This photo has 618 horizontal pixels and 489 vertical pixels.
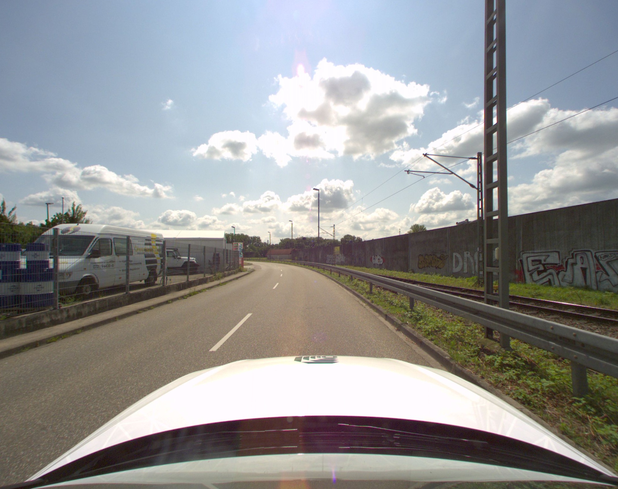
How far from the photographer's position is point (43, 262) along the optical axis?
6.30m

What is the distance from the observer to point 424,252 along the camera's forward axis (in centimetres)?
2428

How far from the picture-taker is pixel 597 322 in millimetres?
6376

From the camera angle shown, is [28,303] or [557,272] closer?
[28,303]

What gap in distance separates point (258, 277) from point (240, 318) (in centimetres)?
1362

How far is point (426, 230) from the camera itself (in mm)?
24226

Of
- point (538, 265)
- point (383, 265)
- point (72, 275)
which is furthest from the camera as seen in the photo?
point (383, 265)

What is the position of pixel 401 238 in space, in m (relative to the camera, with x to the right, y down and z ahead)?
(10.13, -0.58, 28.59)

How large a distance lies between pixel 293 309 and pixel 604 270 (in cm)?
1401

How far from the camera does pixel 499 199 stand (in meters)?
3.62

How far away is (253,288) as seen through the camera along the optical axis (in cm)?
1294

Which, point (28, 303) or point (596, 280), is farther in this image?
point (596, 280)

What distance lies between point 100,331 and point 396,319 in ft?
21.4

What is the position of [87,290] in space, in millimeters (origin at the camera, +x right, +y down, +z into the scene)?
(-6772, 1399, 8071)

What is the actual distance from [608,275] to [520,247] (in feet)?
13.5

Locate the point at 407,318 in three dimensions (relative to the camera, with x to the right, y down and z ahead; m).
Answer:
(2.14, 1.58, 5.57)

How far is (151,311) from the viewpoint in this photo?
7.80m

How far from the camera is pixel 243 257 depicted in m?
36.7

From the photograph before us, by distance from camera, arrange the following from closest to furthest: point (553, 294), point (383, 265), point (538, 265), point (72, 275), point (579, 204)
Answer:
1. point (72, 275)
2. point (553, 294)
3. point (579, 204)
4. point (538, 265)
5. point (383, 265)

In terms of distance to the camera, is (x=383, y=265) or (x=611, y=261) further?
(x=383, y=265)

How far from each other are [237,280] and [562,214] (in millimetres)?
18516

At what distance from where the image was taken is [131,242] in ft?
29.6

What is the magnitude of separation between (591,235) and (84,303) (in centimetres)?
1953
